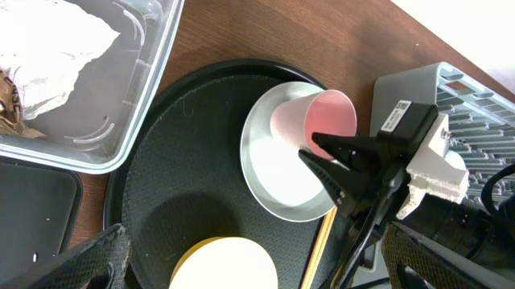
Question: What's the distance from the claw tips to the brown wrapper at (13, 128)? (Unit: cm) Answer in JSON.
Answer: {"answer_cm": 23.2}

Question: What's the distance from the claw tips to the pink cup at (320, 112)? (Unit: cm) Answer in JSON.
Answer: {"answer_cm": 22.7}

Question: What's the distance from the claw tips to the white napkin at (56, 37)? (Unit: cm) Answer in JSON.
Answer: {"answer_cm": 25.0}

